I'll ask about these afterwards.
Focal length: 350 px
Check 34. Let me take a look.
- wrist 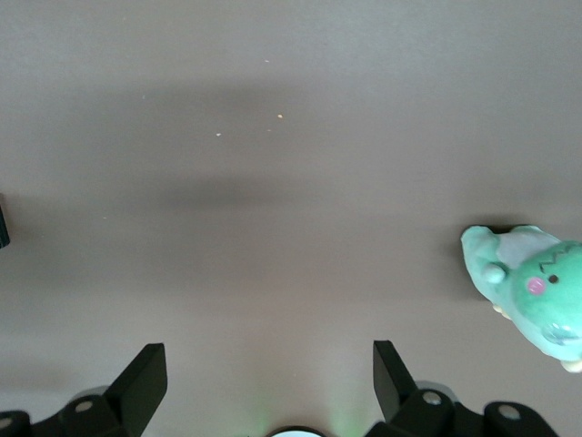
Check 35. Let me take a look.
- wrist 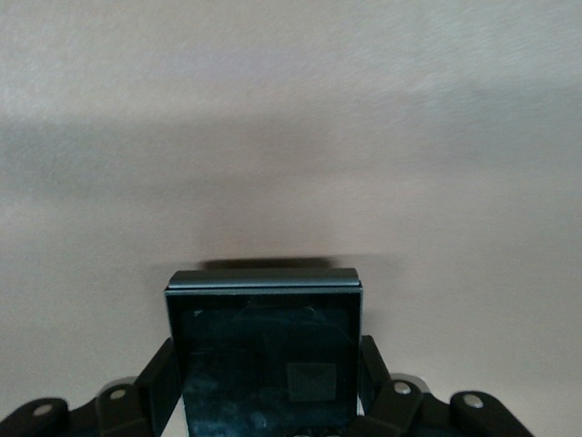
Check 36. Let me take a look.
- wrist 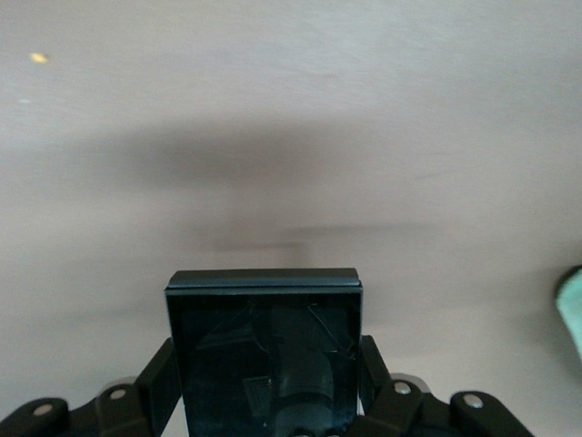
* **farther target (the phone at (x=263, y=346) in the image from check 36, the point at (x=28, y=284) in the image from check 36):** the point at (x=28, y=284) in the image from check 36
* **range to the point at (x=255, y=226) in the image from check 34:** 0.488 metres
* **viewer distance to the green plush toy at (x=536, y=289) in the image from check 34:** 0.343 metres
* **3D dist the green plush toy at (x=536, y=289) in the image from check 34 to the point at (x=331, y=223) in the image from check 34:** 0.242 metres
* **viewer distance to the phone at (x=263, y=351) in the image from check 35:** 0.133 metres
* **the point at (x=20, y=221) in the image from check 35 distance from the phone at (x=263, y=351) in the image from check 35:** 0.111 metres
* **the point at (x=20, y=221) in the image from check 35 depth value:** 0.142 metres
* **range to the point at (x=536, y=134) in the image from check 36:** 0.171 metres
